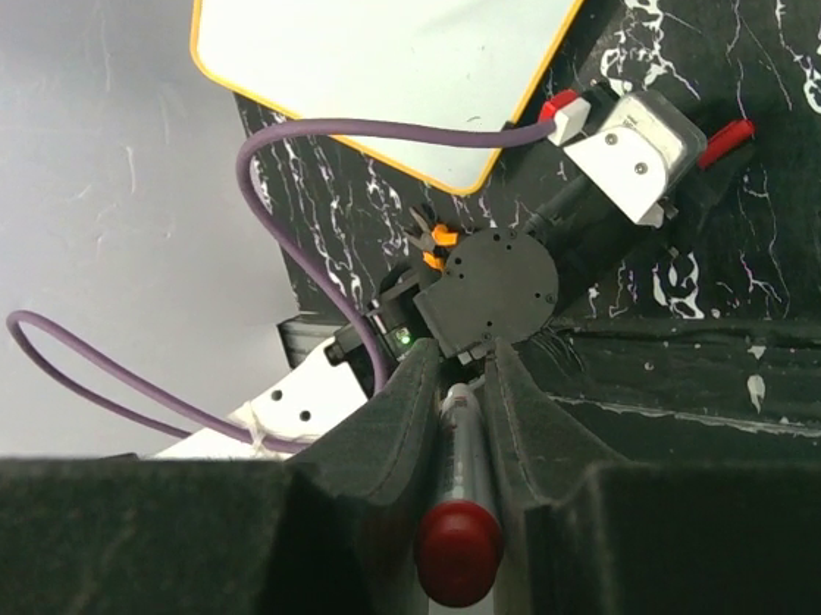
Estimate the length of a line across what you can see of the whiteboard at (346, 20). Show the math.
Physical size ≈ 30.8 cm
Edge pixels: (194, 20), (570, 20)
Apparent size = 570 − 194 = 376 px
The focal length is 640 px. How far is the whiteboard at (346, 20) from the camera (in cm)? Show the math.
Distance from the camera = focal length × physical size / apparent size = 640 × 30.8 / 376 = 52.4 cm
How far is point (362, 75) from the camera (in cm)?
52.8
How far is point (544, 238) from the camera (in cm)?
35.7
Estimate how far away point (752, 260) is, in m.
0.455
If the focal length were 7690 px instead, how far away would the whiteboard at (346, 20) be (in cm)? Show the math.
Distance from the camera = focal length × physical size / apparent size = 7690 × 30.8 / 376 = 629.9 cm
